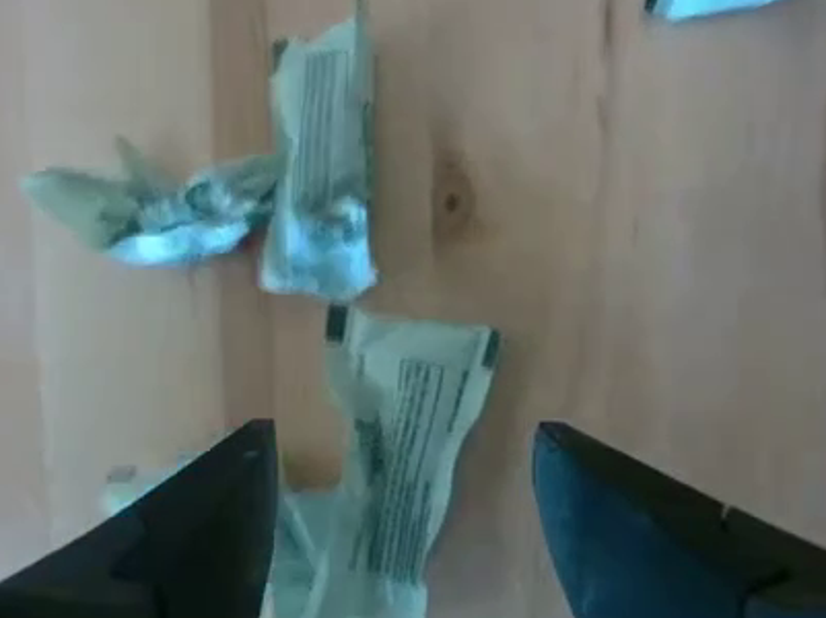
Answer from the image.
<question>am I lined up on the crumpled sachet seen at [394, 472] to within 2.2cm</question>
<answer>Yes.</answer>
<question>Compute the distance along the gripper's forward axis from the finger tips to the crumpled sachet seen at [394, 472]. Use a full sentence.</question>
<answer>The along-axis distance from the fingertips to the crumpled sachet seen at [394, 472] works out to 1.1cm.</answer>
